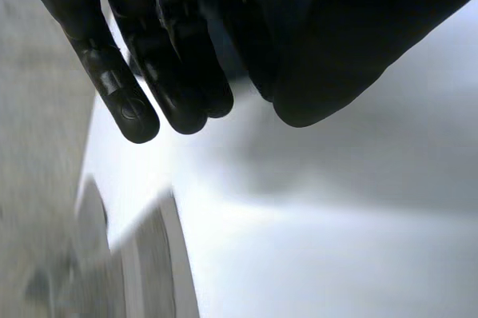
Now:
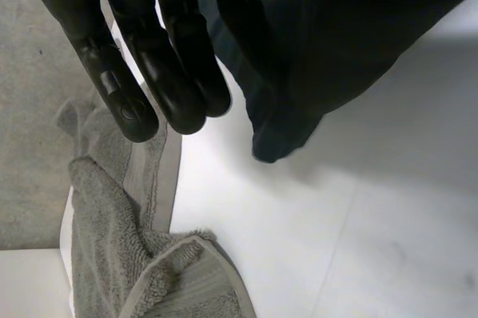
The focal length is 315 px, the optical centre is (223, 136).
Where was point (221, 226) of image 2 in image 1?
out of view
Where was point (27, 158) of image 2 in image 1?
out of view
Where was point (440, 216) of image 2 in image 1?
out of view
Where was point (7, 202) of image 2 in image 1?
out of view
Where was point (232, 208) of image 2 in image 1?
out of view
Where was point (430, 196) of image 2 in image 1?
out of view
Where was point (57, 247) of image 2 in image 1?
out of view
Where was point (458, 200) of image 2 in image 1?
out of view
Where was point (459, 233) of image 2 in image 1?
out of view
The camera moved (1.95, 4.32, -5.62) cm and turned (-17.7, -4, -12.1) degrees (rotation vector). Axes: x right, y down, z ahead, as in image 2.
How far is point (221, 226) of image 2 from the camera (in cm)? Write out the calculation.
In image 1: out of view, so can't triangulate
Estimated depth ≈ 19.3 cm
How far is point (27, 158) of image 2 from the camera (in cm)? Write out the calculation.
In image 1: out of view, so can't triangulate
Estimated depth ≈ 56.3 cm
